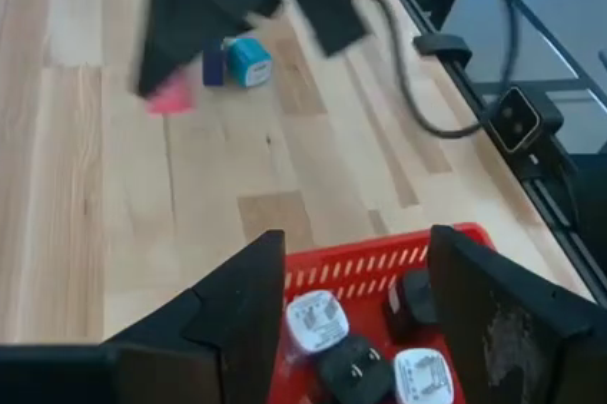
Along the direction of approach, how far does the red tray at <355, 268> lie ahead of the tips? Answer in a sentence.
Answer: In the gripper's forward direction, the gap from the tips to the red tray at <355, 268> measures 0.13m.
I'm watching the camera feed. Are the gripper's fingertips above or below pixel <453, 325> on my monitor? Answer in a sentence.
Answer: In the photo, the gripper's fingertips are above pixel <453, 325>.
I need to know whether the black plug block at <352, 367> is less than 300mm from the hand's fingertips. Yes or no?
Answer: yes
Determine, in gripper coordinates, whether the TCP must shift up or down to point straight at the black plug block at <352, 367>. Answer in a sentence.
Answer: For pointing at the black plug block at <352, 367>, the required vertical shift in the gripper's own frame is down.
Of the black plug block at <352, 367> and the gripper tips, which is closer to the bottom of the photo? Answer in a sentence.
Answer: The black plug block at <352, 367> is closer to the bottom edge than the gripper tips.
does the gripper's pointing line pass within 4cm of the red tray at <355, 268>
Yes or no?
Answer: no
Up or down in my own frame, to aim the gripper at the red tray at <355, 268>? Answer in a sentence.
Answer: For pointing at the red tray at <355, 268>, the required vertical shift in gripper coordinates is down.
